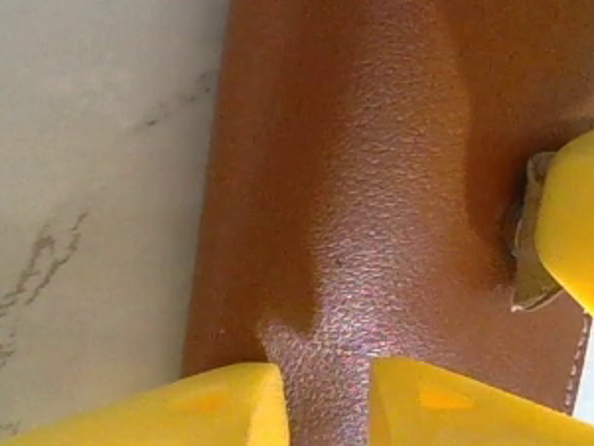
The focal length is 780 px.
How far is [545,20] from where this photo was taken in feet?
0.298

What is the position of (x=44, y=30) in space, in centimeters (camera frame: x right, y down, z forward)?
(-2.4, -1.8, 7.2)

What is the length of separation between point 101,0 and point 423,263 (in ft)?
0.161

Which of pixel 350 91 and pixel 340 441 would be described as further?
pixel 340 441

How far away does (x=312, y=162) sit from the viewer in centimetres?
8.2

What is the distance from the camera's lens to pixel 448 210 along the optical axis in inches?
3.75

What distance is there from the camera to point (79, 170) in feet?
0.261

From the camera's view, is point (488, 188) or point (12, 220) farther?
point (488, 188)

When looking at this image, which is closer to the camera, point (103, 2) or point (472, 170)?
point (103, 2)

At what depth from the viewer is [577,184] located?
0.089 meters

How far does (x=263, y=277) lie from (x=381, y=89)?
0.079ft

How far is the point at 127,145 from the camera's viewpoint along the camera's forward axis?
0.082 meters

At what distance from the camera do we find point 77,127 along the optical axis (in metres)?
0.078

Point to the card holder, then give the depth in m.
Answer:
(413, 79), 0.083 m

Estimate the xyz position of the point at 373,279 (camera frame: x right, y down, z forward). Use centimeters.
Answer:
(0.9, 0.7, 9.3)

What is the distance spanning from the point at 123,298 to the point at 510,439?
4.4 cm

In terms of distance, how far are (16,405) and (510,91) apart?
6.7 cm

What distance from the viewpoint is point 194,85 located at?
0.277ft
